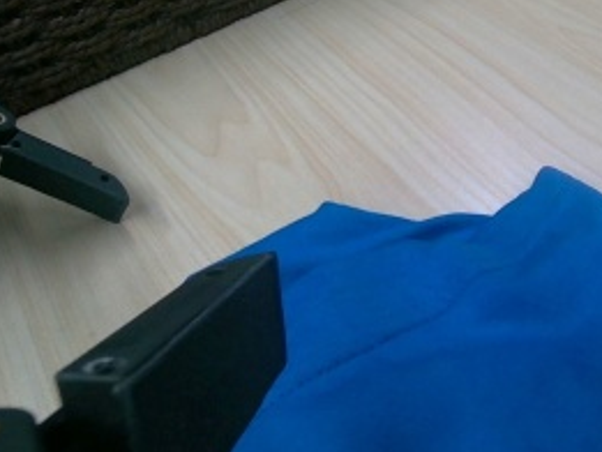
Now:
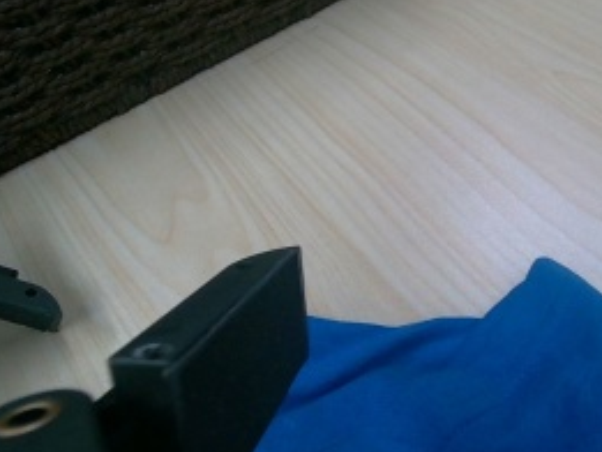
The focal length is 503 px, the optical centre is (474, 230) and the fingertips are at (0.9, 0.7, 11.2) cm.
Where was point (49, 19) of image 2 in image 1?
out of view
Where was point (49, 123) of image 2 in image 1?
[107, 53]
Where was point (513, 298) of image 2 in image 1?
[520, 201]
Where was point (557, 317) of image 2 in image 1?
[560, 217]
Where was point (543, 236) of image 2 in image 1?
[547, 155]
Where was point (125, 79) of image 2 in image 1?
[174, 19]
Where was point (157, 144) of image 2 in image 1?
[202, 77]
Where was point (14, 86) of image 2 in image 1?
[82, 15]
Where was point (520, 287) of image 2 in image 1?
[526, 192]
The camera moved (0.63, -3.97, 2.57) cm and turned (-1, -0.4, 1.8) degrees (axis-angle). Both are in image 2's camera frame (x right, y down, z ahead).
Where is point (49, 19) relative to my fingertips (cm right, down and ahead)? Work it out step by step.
Match in image 1: out of view, so can't triangulate
Depth: about 20.5 cm
Right of the camera: about -17.5 cm
Down from the camera: about -8.7 cm
Offset = (right, down, depth) - fingertips = (-17.5, -8.7, 20.5) - (0.9, 0.7, 11.2) = (-18.4, -9.4, 9.3) cm
Between the fingers? no
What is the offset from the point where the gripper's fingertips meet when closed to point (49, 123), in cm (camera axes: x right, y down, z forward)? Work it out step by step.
Match in image 1: (107, 53)
Lens distortion: small
Without the rotation = (107, 53) rotated by (1, 0.4, -1.8) degrees = (105, 56)
Disparity in y = 56 - 123 = -67 px
Pixels from centre = 56 - 230 = -174 px
Depth = (focal length * move down - pixels from centre * move ahead) / disparity = (503 * (-3.97) - (-174) * 2.57) / (-67) = (-1996.91 - (-447.18)) / (-67) = -1549.73 / (-67) = 23.1 cm
Right of the camera: about -19.7 cm
Down from the camera: about -5.0 cm
Offset = (right, down, depth) - fingertips = (-19.7, -5.0, 23.1) - (0.9, 0.7, 11.2) = (-20.6, -5.7, 11.9) cm
Between the fingers? no
